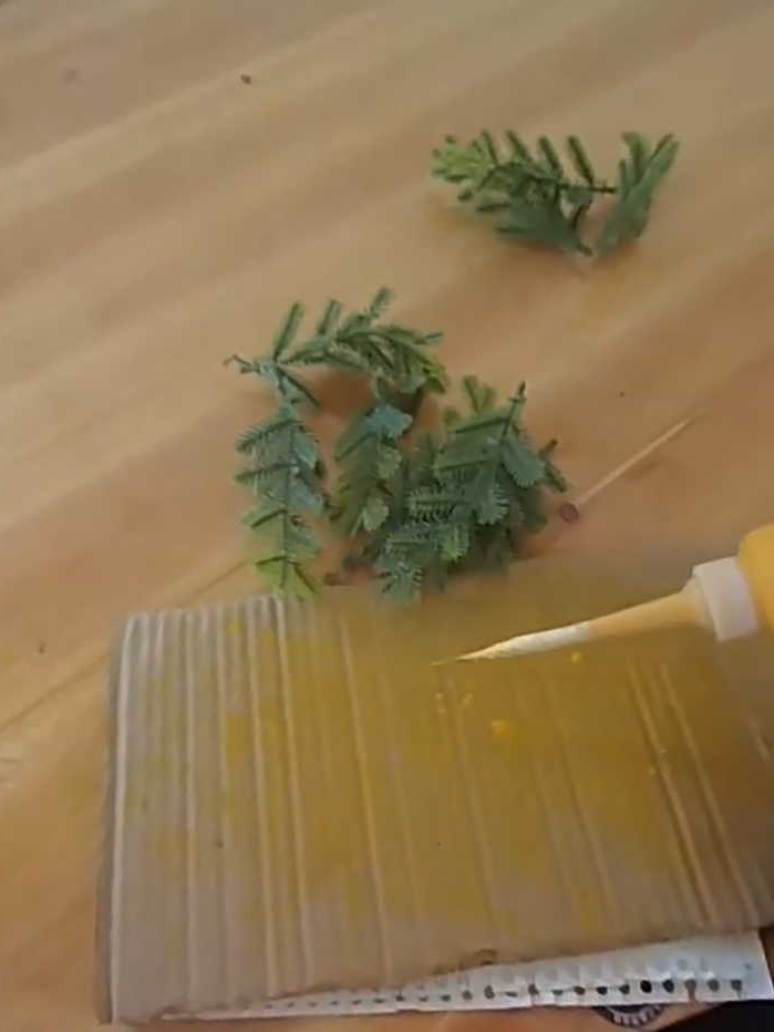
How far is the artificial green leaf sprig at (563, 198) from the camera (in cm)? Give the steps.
Endpoints: (430, 159), (673, 164)
Physical size: about 16.3 cm
Size in pixels = sqrt((673 - 430)^2 + (164 - 159)^2) = 243 px
Focal length: about 710 px
Distance from the camera = focal length * physical size / size in pixels = 710 * 16.3 / 243 = 47.6 cm
